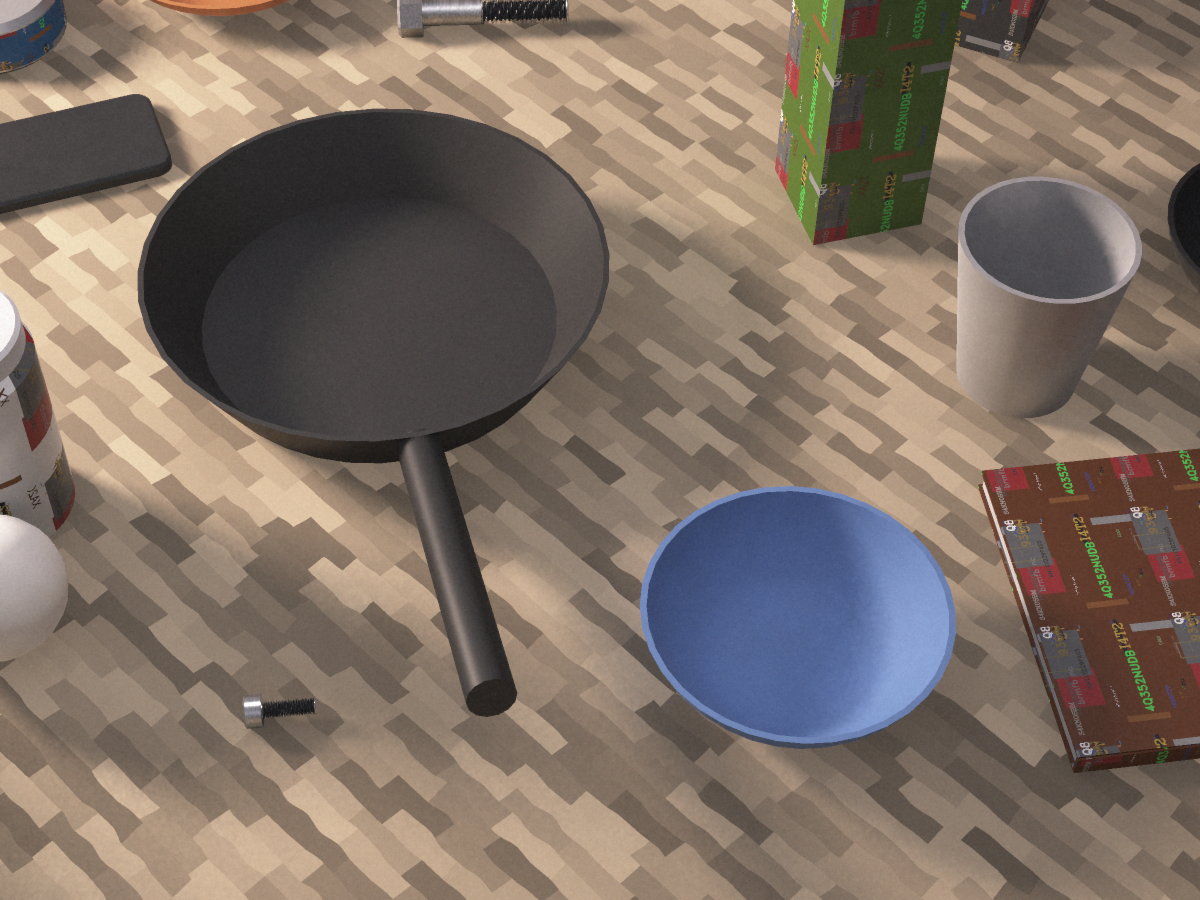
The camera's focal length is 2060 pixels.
Checking: how far is the cup at pixel <1045, 259> from my camera right now, in millimeters? Number only.
=> 1050
Between the surface at <1133, 512> and the cup at pixel <1045, 259>, what's the distance, in millimeters? Number only.
=> 143
i need the depth for the bolt at pixel <472, 13>
Answer in millimeters. Number only.
=> 1227
The surface at <30, 517> — depth, in millimeters? Number only.
=> 964
is the surface at <1042, 268> closer than 500 mm to the camera
Reply YES or NO.
=> NO
What is the true 3D distance from the bowl at pixel <797, 616> to the pan at pixel <381, 310>, in millimeters? Number only.
=> 285
Estimate the distance that separates the bolt at pixel <472, 13> and the surface at <585, 266>. Answer in millimeters. Number only.
=> 238
